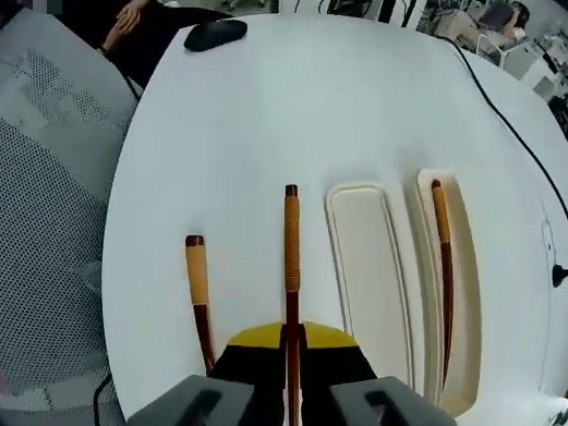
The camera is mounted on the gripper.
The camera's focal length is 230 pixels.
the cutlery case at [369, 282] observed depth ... 7 in
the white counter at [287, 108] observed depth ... 9 in
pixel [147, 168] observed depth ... 8 in
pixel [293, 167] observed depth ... 8 in
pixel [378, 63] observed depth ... 10 in
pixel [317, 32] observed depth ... 11 in
